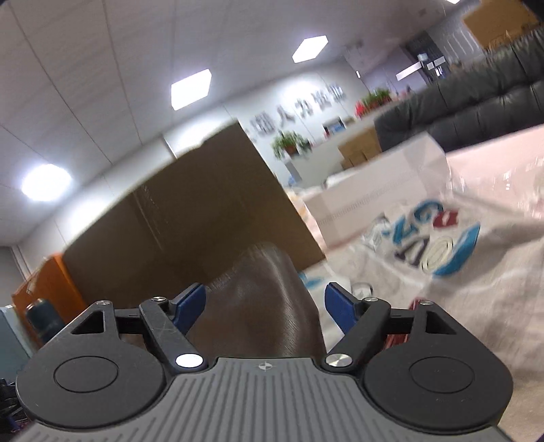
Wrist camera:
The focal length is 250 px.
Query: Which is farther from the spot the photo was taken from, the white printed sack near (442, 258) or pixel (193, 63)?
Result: pixel (193, 63)
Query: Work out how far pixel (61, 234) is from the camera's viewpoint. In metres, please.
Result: 3.121m
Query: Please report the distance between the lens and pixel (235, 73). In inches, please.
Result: 128.3in
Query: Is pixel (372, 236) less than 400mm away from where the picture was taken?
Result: yep
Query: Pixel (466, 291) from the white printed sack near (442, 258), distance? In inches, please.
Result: 1.6in
